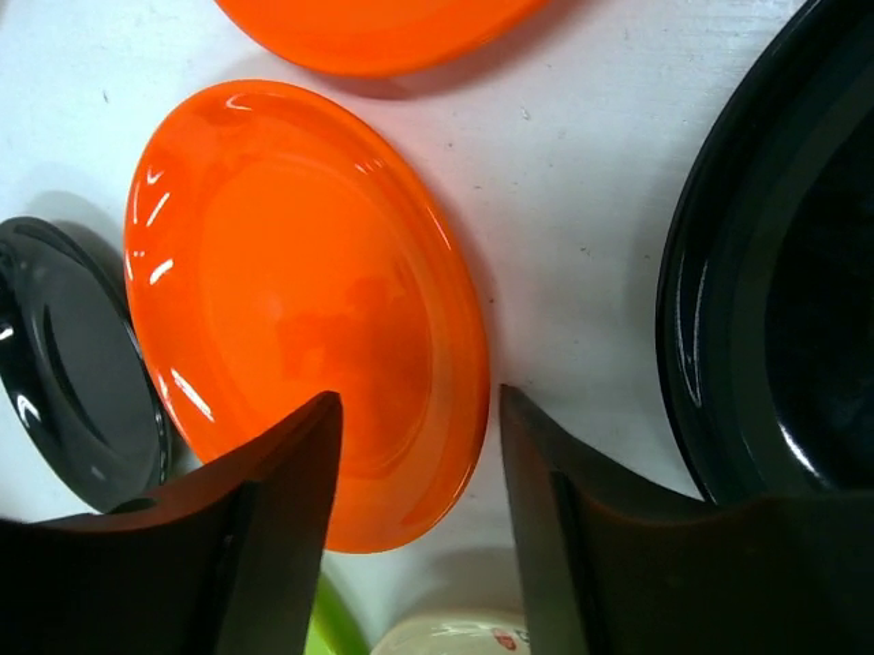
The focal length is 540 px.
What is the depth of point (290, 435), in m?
0.108
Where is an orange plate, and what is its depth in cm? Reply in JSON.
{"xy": [295, 265], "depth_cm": 17.3}
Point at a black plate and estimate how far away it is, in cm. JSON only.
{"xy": [766, 317], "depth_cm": 10.6}
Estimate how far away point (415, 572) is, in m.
0.196
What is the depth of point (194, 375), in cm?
20.8
